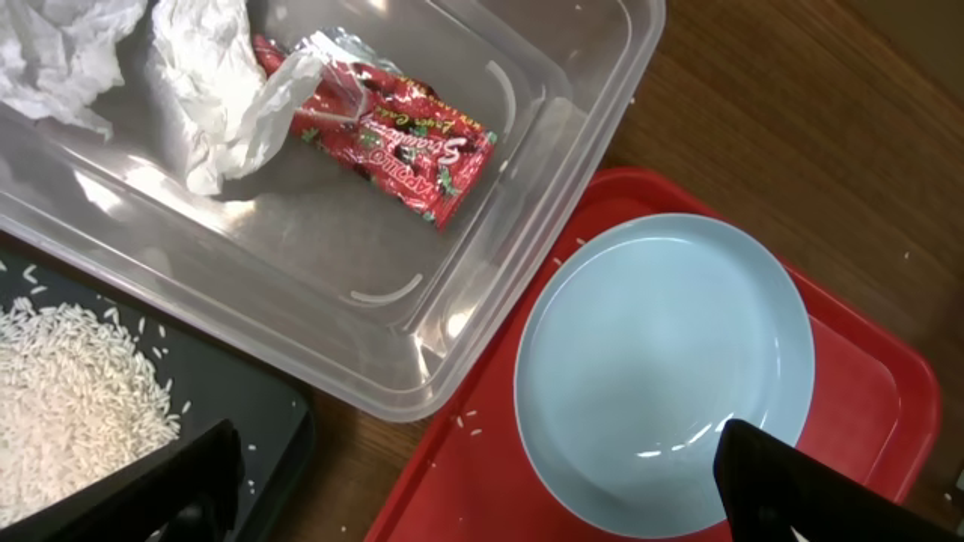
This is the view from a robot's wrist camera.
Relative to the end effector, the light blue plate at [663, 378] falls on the right.
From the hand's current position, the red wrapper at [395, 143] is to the left.
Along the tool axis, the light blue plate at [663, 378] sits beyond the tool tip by 7 inches.
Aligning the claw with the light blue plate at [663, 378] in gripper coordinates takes 4 inches right and 5 inches down.
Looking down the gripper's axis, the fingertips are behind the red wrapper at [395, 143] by 7 inches.
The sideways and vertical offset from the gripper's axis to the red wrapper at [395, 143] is 2 inches left and 1 inch up.
